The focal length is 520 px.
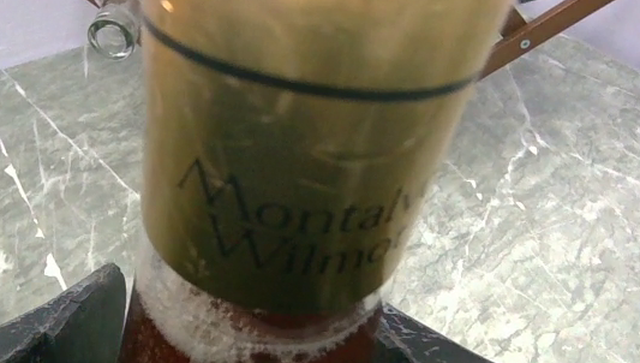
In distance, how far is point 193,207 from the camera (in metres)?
0.062

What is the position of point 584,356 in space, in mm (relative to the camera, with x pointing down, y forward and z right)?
(112, 346, 167)

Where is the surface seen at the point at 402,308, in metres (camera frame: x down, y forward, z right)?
(0.087, 0.358, 0.055)

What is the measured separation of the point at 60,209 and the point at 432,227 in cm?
29.5

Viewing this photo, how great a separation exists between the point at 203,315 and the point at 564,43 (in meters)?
0.652

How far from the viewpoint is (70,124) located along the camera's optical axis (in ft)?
1.534

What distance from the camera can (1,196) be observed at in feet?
1.303

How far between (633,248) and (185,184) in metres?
0.436

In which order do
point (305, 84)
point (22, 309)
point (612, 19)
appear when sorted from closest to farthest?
point (305, 84), point (22, 309), point (612, 19)

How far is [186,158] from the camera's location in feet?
0.194

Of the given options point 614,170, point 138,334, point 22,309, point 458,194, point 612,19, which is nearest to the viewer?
point 138,334

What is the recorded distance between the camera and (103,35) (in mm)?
327

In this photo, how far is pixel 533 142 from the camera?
1.635ft

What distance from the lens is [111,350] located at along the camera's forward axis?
12.0 centimetres

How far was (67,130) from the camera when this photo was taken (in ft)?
1.509

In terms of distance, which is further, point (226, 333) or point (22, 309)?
point (22, 309)

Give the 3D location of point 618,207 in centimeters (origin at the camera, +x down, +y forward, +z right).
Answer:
(2.2, 44.7, 23.7)

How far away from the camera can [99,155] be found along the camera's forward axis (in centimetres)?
44.1

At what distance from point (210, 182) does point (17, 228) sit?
38.7cm

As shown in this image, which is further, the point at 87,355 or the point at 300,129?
the point at 87,355

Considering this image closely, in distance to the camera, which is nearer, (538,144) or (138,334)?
(138,334)

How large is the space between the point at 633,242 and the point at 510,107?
171 millimetres

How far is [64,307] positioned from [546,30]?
44.1cm
